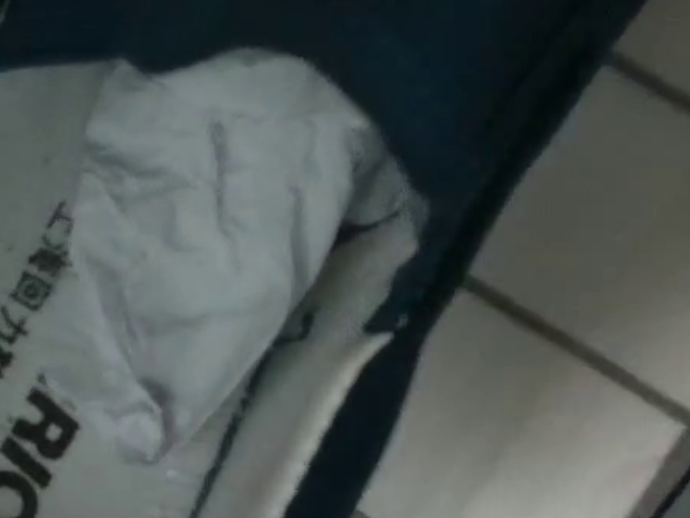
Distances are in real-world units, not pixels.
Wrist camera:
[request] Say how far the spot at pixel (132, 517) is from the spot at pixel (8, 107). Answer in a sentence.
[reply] A string stretched from the spot at pixel (132, 517) to the spot at pixel (8, 107) would measure 2.7 inches.
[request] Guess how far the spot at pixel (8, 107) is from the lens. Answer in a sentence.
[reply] The spot at pixel (8, 107) is at a depth of 8.5 inches.
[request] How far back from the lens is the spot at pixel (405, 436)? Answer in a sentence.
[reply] The spot at pixel (405, 436) is at a depth of 9.0 inches.
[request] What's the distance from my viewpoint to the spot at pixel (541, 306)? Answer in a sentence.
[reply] Seen from the camera, the spot at pixel (541, 306) lies at a depth of 9.0 inches.
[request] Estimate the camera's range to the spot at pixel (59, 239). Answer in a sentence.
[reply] From where the picture was taken, the spot at pixel (59, 239) is about 8.6 inches away.
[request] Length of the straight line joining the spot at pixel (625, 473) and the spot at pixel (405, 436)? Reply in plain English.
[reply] Straight-line distance, the spot at pixel (625, 473) to the spot at pixel (405, 436): 1.4 inches.
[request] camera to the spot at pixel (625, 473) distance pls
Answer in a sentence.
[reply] Judging by eye, the spot at pixel (625, 473) is 9.1 inches from the camera.
